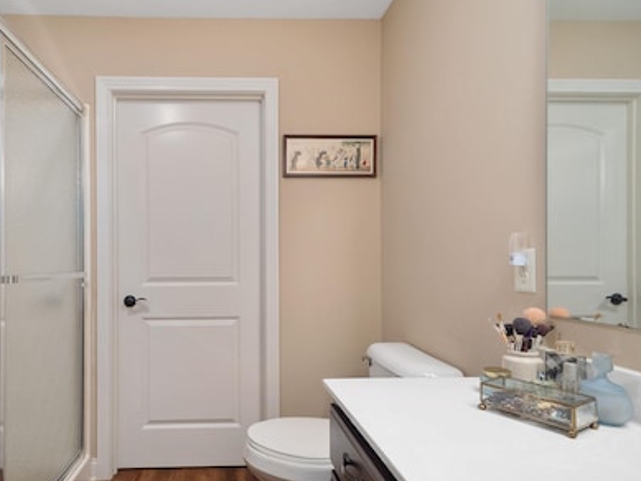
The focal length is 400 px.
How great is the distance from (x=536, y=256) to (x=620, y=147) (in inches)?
12.4

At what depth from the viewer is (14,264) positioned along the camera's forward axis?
1.22 metres

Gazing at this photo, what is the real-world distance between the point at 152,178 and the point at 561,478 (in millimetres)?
1940

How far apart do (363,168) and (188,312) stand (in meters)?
1.18

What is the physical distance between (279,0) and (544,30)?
1261 mm

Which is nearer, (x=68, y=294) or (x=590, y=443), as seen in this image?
(x=590, y=443)

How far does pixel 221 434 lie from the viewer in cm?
200

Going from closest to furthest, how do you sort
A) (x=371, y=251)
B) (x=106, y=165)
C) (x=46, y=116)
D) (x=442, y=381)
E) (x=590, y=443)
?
(x=590, y=443), (x=442, y=381), (x=46, y=116), (x=106, y=165), (x=371, y=251)

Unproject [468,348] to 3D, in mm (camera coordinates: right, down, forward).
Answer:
(464, 365, 1442)

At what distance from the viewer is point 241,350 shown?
6.80ft

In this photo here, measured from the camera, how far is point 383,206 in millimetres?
2199

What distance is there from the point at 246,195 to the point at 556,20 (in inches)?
54.8

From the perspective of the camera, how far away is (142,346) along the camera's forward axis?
1.95 meters

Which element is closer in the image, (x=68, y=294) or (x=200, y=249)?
(x=68, y=294)

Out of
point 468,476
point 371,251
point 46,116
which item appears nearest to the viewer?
point 468,476

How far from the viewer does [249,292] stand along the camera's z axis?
210cm

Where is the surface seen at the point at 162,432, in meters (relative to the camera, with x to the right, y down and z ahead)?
(-0.84, 1.01, 1.94)

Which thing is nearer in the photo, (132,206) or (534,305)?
(534,305)

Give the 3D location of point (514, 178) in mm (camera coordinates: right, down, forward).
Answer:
(517, -165, 1279)

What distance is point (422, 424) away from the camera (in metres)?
0.81

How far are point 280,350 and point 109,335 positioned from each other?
881mm

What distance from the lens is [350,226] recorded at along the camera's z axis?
7.19ft

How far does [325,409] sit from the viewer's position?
2.10 metres
